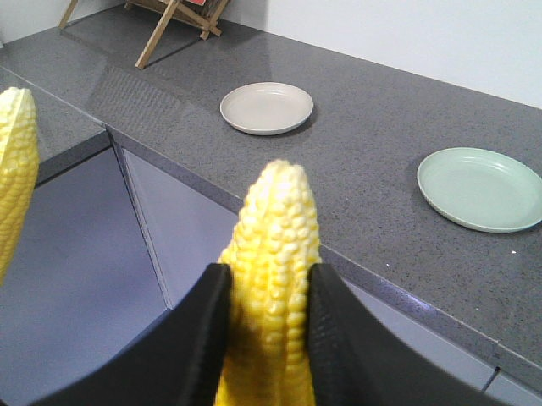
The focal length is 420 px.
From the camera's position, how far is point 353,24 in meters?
1.075

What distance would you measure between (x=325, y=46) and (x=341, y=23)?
0.080 metres

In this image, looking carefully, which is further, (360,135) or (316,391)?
(360,135)

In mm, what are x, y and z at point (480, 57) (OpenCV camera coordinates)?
(455, -295, 927)

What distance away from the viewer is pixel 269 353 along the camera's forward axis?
11.2 centimetres

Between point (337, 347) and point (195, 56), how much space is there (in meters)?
1.141

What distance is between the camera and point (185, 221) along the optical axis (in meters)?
0.894

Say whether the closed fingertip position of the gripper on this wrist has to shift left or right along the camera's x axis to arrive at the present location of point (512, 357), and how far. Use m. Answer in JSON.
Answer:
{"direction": "right", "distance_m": 0.289}

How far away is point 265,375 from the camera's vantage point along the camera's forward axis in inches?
4.47

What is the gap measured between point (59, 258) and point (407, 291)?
2.685 feet

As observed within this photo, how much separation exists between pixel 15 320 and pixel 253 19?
1.024 m

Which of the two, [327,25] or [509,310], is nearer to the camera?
[509,310]

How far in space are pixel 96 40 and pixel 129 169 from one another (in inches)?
20.24

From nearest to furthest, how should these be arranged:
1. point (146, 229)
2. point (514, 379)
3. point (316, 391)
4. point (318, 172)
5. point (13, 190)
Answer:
1. point (316, 391)
2. point (13, 190)
3. point (514, 379)
4. point (318, 172)
5. point (146, 229)

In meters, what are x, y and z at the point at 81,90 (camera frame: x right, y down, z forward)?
(-0.451, -0.242, 1.006)

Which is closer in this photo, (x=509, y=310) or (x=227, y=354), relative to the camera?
(x=227, y=354)

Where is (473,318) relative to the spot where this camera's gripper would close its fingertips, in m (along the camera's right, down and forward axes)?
(0.255, 0.130, 0.417)

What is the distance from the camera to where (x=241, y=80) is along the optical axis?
1.030 metres

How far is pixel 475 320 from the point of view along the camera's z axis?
53.6 cm

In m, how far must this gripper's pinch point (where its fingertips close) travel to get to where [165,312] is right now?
1.390

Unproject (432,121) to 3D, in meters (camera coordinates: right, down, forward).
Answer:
(0.332, -0.146, 0.875)

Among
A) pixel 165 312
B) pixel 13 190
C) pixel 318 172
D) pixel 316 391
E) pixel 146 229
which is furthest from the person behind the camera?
pixel 165 312

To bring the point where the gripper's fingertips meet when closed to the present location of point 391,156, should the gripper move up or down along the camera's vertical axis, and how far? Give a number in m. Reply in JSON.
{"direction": "up", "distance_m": 0.095}

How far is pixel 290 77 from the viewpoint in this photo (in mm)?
1034

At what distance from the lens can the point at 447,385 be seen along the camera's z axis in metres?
0.066

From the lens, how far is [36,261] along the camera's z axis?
0.971m

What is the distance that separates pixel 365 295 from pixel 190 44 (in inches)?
34.65
